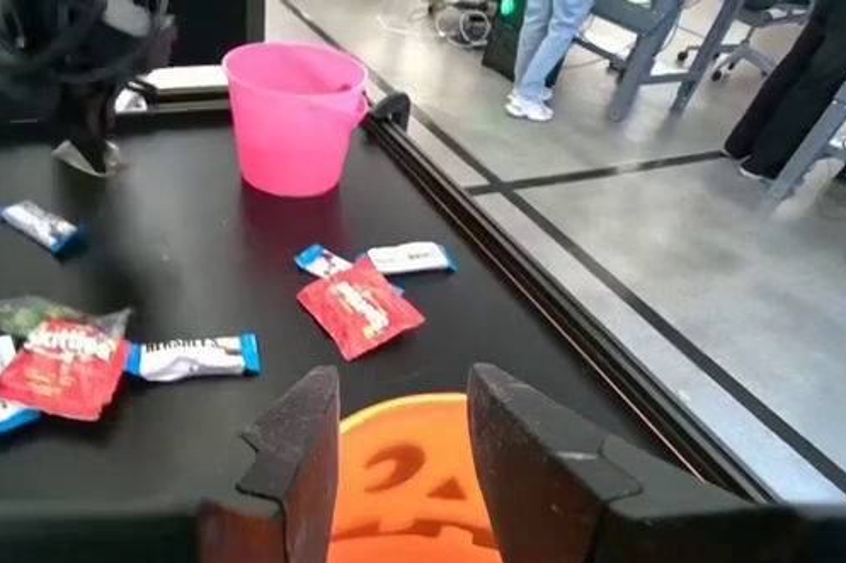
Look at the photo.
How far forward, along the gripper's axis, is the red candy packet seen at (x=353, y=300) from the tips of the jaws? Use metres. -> 0.335 m
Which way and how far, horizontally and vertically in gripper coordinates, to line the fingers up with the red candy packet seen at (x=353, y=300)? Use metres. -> Left: 0.008 m and down: 0.106 m
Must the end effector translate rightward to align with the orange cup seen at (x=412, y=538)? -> Yep
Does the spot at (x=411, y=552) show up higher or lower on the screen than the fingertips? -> Lower
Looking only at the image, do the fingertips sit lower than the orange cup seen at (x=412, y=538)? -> Nope
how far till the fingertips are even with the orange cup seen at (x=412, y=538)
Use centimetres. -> 13.3 cm
